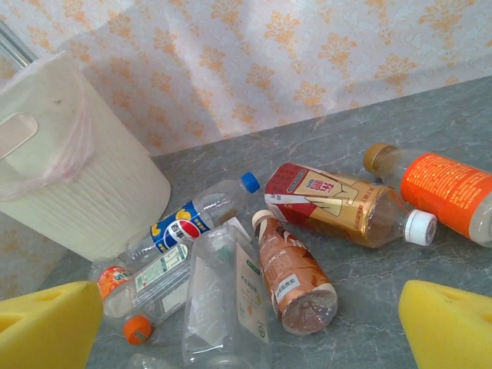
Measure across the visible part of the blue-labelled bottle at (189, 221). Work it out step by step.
Real size ~ 22.9 cm
Opposite edges: (123, 262), (256, 180)
Apparent size = sqrt((256 - 123)**2 + (262 - 180)**2) = 156 px
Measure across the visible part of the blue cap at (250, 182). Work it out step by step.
Real size ~ 2.9 cm
Opposite edges: (244, 174), (255, 190)
Apparent size = sqrt((255 - 244)**2 + (190 - 174)**2) = 19 px
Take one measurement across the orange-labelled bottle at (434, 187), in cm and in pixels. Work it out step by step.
Real size ~ 5.2 cm
Opposite edges: (423, 209), (450, 159)
Apparent size = sqrt((450 - 423)**2 + (209 - 159)**2) = 57 px
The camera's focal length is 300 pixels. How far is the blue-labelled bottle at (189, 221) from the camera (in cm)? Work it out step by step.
Distance from the camera = focal length * real size / apparent size = 300 * 22.9 / 156 = 44.0 cm
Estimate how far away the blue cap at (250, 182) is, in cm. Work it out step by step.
Distance from the camera = focal length * real size / apparent size = 300 * 2.9 / 19 = 45.8 cm
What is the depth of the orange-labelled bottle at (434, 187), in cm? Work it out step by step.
Distance from the camera = focal length * real size / apparent size = 300 * 5.2 / 57 = 27.4 cm
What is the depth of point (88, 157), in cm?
44.7
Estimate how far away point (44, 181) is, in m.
0.417
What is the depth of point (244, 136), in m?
0.626
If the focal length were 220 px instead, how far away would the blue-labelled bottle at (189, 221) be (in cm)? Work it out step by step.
Distance from the camera = focal length * real size / apparent size = 220 * 22.9 / 156 = 32.3 cm
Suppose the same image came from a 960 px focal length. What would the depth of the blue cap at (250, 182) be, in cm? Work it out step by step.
Distance from the camera = focal length * real size / apparent size = 960 * 2.9 / 19 = 146.5 cm
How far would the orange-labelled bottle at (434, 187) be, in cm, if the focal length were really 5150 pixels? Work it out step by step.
Distance from the camera = focal length * real size / apparent size = 5150 * 5.2 / 57 = 469.8 cm
